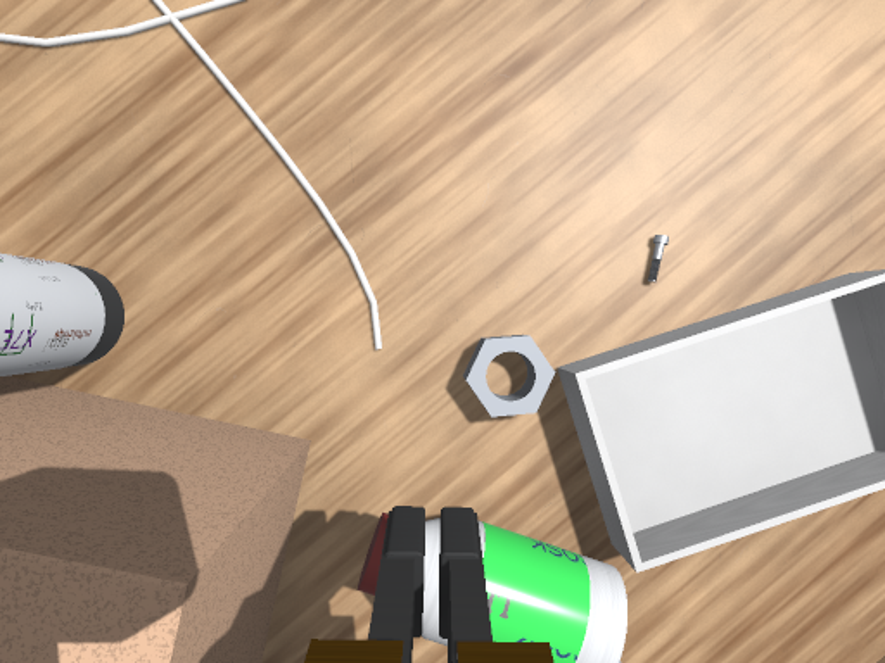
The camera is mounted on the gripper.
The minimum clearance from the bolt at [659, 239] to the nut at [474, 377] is 6 cm.
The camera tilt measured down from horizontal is 87°.
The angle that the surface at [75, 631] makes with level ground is 0°.
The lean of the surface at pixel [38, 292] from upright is 0°.
